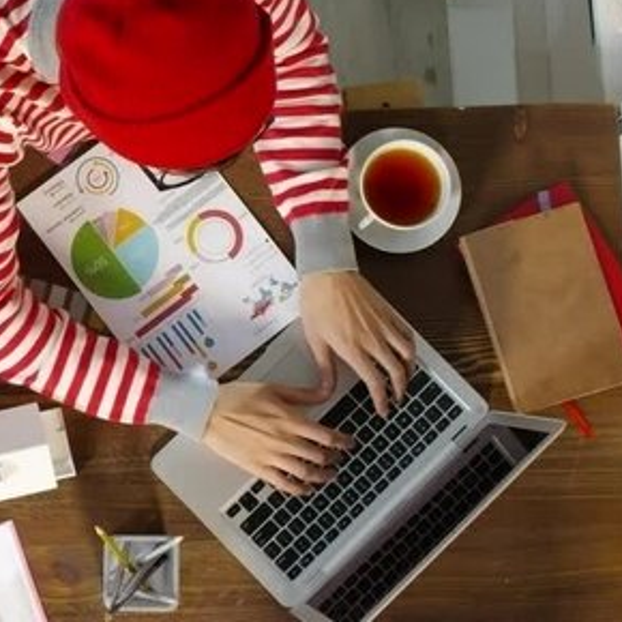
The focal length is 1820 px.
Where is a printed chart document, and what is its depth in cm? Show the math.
Position in the image: (166, 260)
Edges: (41, 185), (279, 329)
Size in pixels = √((279 − 41)² + (329 − 185)²) = 278 px
Physical size ≈ 31.0 cm
Distance = focal length × physical size / size in pixels = 1820 × 31.0 / 278 = 202.9 cm
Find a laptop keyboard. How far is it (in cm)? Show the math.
Position in the image: (354, 475)
Edges: (258, 548), (442, 389)
Size in pixels = √((442 − 258)² + (548 − 389)²) = 243 px
Physical size ≈ 26.4 cm
Distance = focal length × physical size / size in pixels = 1820 × 26.4 / 243 = 197.7 cm
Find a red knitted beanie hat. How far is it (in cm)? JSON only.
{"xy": [166, 56], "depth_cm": 158.1}
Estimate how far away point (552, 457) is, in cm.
199.1
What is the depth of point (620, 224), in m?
2.026
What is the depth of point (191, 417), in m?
1.966
